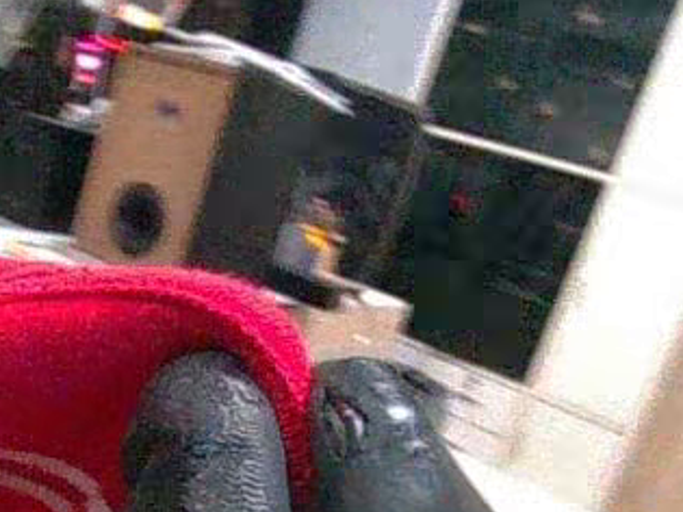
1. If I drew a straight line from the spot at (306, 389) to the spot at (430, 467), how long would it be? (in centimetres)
~1.5 centimetres.
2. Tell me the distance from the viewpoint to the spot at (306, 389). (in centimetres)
~8.3 centimetres.
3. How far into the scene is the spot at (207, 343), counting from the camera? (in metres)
~0.088 metres.
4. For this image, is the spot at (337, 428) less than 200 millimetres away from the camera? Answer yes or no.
Yes.
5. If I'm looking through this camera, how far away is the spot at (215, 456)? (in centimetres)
~6.8 centimetres.
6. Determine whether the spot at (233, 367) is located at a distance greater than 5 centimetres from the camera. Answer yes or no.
Yes.
